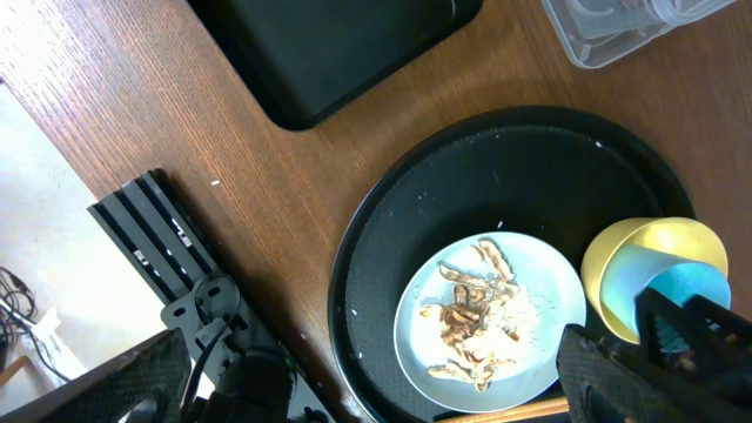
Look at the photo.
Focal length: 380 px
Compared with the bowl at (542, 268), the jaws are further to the left in the image.
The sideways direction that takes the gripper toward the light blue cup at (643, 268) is right.
